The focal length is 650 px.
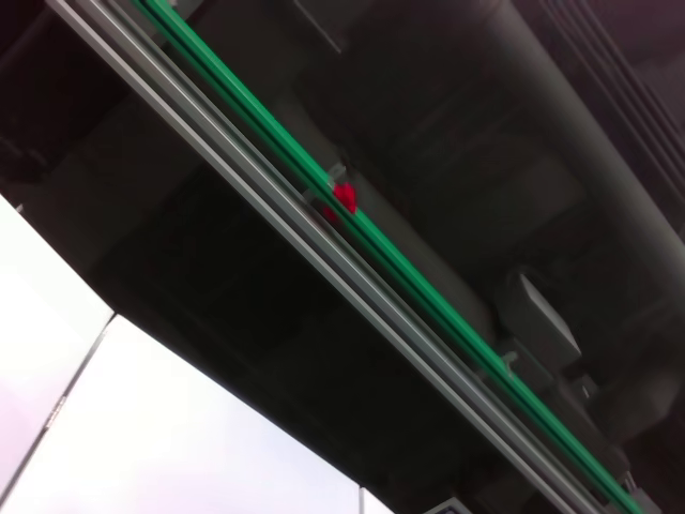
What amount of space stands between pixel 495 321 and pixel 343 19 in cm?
132.4

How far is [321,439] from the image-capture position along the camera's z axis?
3081 mm

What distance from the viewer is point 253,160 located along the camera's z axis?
205.9 centimetres

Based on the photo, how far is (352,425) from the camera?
302.6 centimetres

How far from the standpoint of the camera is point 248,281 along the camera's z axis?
2.735 meters

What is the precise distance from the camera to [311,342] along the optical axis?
2849mm

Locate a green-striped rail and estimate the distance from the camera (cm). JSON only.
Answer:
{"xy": [353, 225], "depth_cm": 215.6}

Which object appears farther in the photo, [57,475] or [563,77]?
[563,77]

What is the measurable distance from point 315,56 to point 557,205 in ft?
3.915

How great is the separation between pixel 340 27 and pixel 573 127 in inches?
35.28

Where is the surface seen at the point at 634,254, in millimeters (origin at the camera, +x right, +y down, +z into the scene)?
(1146, -26, 2529)

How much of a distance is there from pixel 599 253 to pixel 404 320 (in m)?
1.125

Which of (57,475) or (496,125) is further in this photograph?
(496,125)

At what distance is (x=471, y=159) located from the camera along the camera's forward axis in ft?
9.140

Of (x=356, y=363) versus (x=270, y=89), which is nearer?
(x=270, y=89)

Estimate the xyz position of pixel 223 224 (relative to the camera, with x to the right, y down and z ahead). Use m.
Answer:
(-0.446, -0.145, 2.577)

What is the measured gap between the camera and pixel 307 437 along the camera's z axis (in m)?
3.083

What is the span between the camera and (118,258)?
8.177 ft
